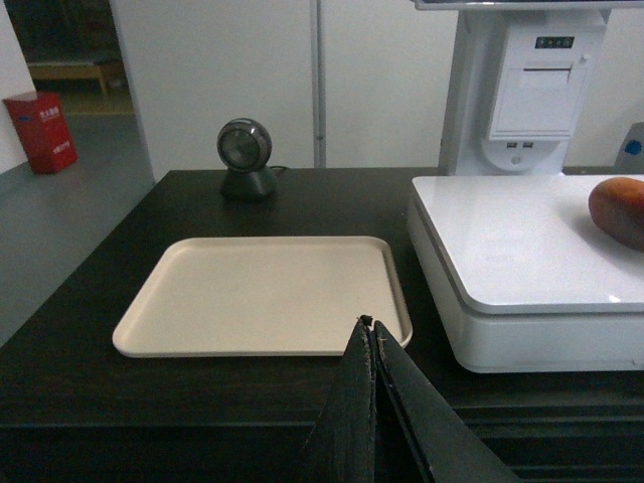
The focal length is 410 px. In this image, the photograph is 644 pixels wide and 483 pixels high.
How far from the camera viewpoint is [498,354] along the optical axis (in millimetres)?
340

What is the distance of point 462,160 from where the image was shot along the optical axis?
0.628 metres

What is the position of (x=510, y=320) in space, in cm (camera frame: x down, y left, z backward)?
(5.7, -14.4, -32.8)

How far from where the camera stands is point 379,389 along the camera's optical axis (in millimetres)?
86

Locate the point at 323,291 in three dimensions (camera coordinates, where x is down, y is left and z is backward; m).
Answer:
(0.048, 0.012, -0.478)

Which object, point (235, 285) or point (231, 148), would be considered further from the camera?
point (231, 148)

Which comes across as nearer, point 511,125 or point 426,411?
point 426,411

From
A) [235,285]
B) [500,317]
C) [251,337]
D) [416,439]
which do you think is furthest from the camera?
[235,285]

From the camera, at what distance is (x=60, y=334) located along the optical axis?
42.0 cm

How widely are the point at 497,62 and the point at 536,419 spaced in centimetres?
43.5

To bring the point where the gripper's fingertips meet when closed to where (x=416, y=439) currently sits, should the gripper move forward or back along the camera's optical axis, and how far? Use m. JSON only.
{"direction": "back", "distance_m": 0.035}

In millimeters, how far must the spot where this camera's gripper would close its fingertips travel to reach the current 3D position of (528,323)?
276

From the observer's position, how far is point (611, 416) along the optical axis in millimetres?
338

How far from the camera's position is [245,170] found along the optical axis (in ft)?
2.290

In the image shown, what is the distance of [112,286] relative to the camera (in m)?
0.494

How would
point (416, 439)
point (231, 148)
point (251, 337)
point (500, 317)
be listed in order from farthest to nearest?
point (231, 148) → point (251, 337) → point (500, 317) → point (416, 439)

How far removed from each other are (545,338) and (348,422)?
12.54 inches

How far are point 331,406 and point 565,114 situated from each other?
61.9 cm

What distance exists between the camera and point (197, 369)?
0.380 metres

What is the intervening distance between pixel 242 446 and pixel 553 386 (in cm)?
27.7

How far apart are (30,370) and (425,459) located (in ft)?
1.466

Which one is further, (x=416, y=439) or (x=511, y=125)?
(x=511, y=125)

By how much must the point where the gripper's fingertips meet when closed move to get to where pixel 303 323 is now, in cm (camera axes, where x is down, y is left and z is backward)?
(5.5, 4.1, -33.0)

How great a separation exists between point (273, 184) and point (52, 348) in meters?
0.434

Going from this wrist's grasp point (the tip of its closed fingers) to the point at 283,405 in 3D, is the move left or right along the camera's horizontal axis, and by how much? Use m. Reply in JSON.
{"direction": "left", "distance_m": 0.052}

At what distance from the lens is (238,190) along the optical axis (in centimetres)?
70.4

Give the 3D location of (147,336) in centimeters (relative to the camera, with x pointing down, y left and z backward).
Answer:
(8.9, 19.2, -41.5)
